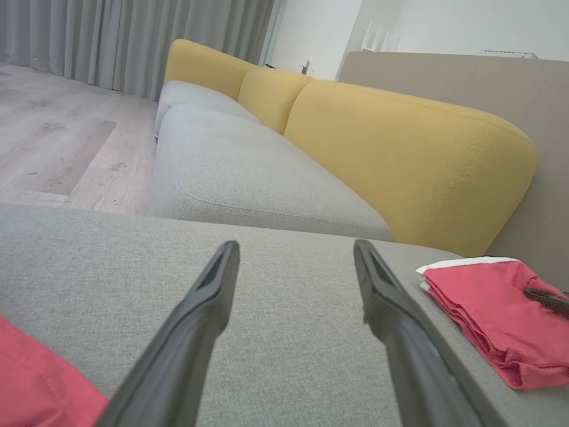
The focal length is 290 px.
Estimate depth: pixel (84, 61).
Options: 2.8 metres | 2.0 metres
2.8 metres
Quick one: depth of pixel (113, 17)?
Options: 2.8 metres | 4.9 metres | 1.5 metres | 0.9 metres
2.8 metres
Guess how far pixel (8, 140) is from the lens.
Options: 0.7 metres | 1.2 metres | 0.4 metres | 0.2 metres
1.2 metres
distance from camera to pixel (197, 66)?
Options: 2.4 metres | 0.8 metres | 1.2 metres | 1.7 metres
2.4 metres
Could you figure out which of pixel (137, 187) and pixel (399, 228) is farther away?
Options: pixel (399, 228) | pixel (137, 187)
pixel (137, 187)
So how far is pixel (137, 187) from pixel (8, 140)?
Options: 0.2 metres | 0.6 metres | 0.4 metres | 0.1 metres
0.6 metres
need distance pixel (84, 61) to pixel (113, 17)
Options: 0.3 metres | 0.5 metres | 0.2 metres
0.5 metres
